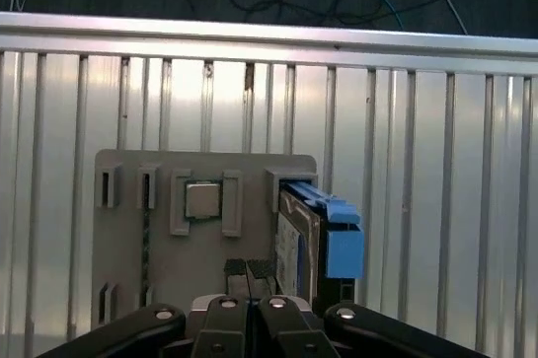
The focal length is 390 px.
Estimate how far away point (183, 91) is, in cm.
37.7
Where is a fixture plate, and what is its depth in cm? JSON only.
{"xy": [133, 250], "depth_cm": 36.3}
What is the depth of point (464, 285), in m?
0.381
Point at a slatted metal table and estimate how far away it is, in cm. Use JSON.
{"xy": [6, 181], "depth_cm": 36.9}
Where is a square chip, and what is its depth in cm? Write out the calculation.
Pixel: (201, 199)
Opposite edges: (203, 181), (203, 219)
Apparent span = 219 - 181 = 38 px
Real span ≈ 3.5 cm
Distance from the camera = focal length * real span / apparent span = 390 * 3.5 / 38 = 35.9 cm
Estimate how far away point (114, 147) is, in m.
0.373
